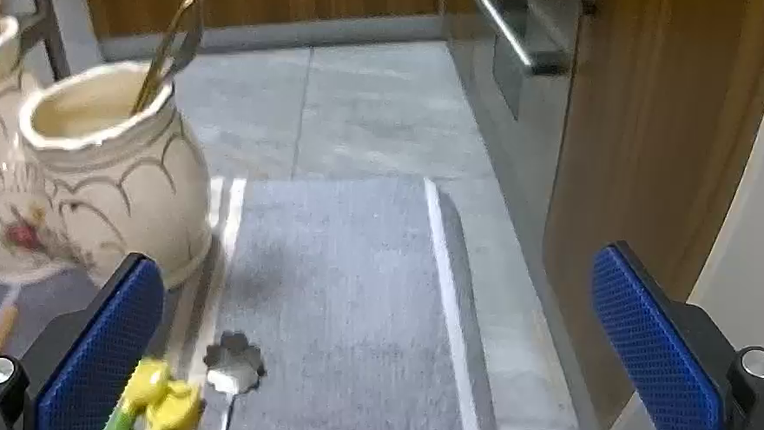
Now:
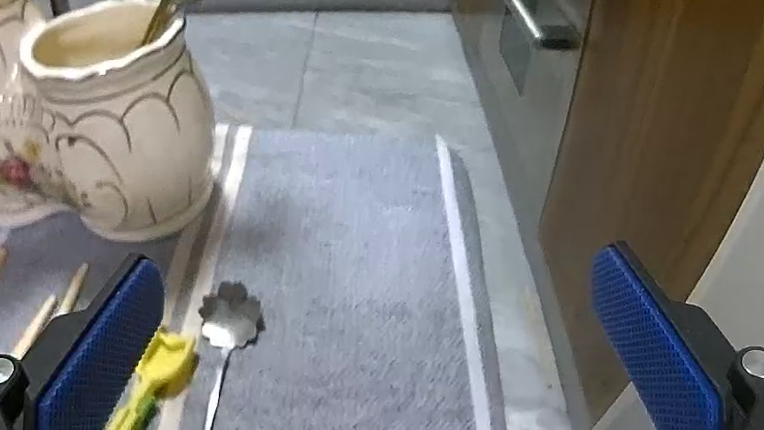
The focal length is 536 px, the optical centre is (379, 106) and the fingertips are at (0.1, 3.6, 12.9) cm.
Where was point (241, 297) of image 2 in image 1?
[242, 345]
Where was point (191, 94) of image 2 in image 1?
[184, 156]
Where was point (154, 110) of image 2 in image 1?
[150, 174]
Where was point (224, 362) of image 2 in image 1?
[229, 407]
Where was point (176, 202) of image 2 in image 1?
[177, 257]
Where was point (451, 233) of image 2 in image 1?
[440, 274]
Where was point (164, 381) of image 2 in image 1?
[173, 427]
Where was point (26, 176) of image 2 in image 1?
[33, 238]
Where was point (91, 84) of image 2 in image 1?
[89, 154]
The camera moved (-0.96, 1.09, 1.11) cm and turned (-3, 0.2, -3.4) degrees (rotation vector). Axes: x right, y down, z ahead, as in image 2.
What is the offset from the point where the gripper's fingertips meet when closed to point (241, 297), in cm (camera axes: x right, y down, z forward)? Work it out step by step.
In image 1: (242, 345)
Lens distortion: too large to triangulate
Depth: about 21.0 cm
Right of the camera: about -5.8 cm
Down from the camera: about 8.0 cm
Offset = (right, down, depth) - fingertips = (-5.8, 8.0, 21.0) - (0.1, 3.6, 12.9) = (-5.9, 4.4, 8.1) cm
Between the fingers? no
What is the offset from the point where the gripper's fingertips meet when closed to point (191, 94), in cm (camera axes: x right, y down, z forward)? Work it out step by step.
In image 1: (184, 156)
Lens distortion: too large to triangulate
Depth: about 23.1 cm
Right of the camera: about -8.5 cm
Down from the camera: about -0.6 cm
Offset = (right, down, depth) - fingertips = (-8.5, -0.6, 23.1) - (0.1, 3.6, 12.9) = (-8.6, -4.2, 10.2) cm
Between the fingers? no
